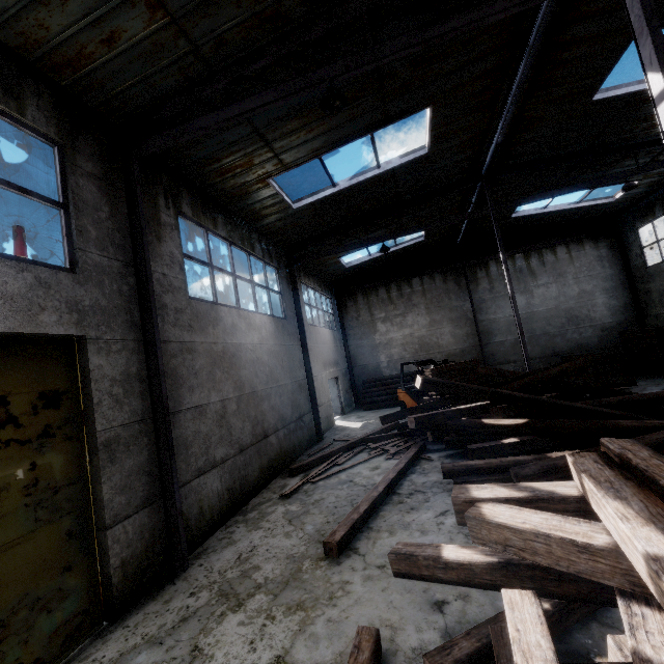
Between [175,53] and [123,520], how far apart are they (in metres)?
7.14

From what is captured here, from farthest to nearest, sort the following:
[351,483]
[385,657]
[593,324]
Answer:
[593,324], [351,483], [385,657]

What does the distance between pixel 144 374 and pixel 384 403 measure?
562 inches

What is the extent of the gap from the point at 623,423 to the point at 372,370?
1479 cm

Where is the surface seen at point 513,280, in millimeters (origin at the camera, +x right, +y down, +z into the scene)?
(10412, -2954, 19094)

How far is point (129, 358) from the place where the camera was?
17.8 ft

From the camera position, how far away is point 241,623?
4008 mm

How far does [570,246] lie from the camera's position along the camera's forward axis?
1845 centimetres

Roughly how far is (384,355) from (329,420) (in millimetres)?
6991

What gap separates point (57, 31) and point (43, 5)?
32 cm

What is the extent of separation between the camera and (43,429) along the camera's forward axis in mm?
4234

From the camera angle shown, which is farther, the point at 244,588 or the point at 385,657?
the point at 244,588

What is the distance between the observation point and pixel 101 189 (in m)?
5.55

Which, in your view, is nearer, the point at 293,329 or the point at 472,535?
the point at 472,535

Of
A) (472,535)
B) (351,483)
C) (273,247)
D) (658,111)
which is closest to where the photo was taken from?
(472,535)

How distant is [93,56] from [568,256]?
21452mm

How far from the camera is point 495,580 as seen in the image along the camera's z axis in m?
2.74

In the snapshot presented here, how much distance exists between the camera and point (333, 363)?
704 inches

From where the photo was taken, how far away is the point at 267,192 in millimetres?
9539

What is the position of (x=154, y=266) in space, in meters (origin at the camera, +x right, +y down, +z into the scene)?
(-3.42, -1.27, 6.39)

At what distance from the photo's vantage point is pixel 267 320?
10.8m

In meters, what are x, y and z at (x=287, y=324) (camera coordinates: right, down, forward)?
(-1.67, -0.29, 12.55)

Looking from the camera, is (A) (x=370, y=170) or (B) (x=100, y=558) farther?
(A) (x=370, y=170)
